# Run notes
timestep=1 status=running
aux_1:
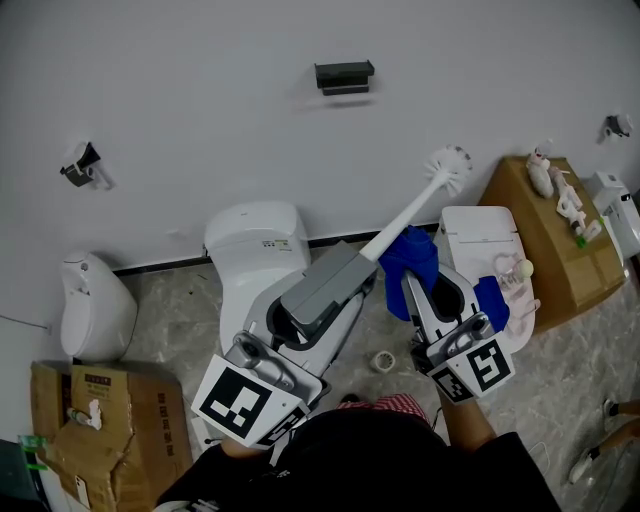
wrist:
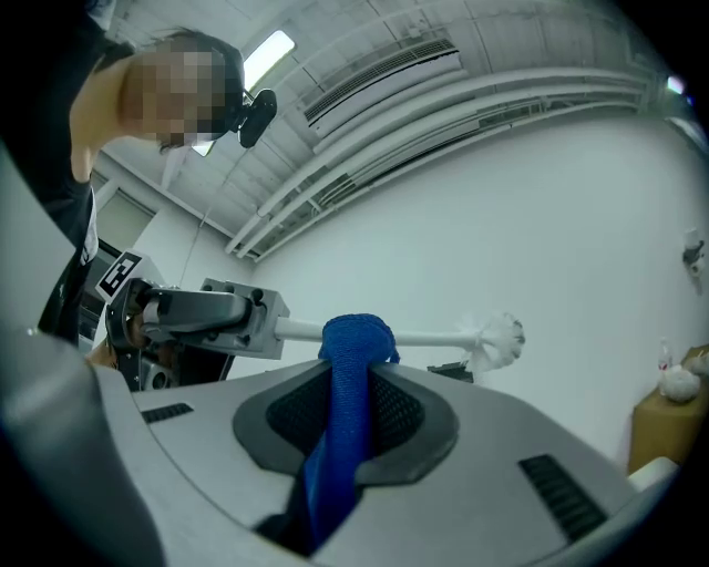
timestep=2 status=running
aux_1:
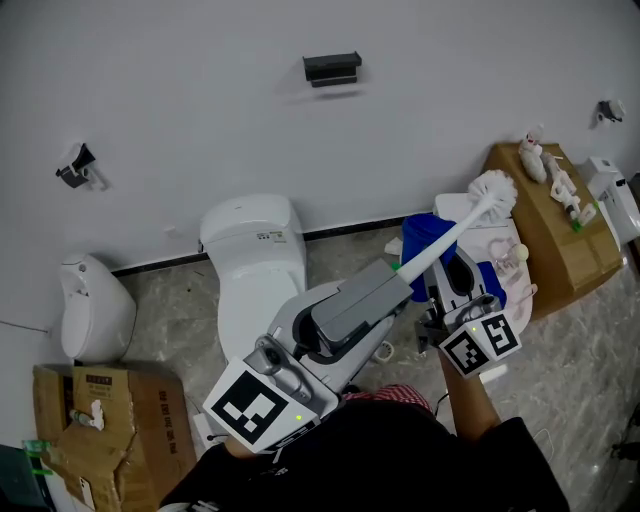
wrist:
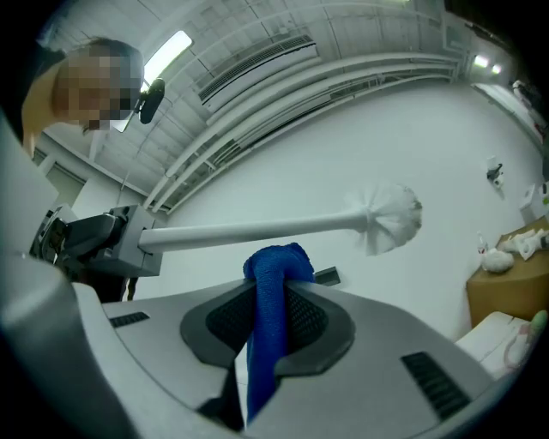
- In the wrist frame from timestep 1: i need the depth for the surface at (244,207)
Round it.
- About 6 feet.
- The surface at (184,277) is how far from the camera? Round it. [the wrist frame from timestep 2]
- About 4 feet.
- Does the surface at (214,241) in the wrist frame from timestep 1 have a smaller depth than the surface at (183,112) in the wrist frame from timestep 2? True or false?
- False.
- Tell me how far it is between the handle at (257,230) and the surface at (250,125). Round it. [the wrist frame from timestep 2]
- About 5 feet.
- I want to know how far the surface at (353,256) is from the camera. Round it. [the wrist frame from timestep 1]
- About 4 feet.
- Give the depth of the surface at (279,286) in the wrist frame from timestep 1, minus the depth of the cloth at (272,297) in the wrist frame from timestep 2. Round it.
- 5 feet.
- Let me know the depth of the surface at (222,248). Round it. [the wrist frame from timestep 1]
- About 7 feet.
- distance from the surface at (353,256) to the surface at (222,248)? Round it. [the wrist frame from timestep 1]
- About 7 feet.
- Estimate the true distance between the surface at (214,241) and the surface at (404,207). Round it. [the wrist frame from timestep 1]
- About 8 feet.
